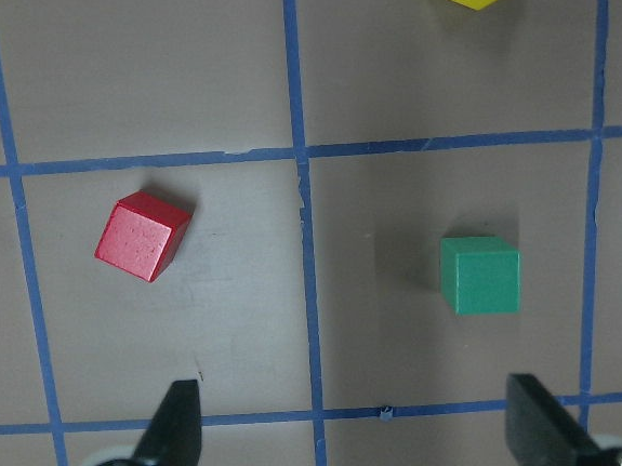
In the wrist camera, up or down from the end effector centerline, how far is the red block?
14 mm up
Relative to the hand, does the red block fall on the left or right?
left
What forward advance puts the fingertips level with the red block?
216 mm
